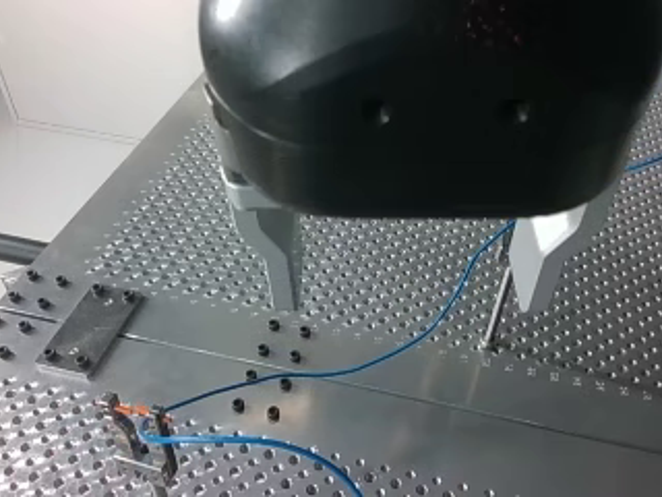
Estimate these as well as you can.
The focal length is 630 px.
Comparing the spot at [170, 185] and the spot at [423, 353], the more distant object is the spot at [170, 185].
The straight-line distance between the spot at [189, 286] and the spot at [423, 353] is 23.6 cm.
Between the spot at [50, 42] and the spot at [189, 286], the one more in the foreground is the spot at [189, 286].
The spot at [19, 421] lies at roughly 51.0 cm from the camera.
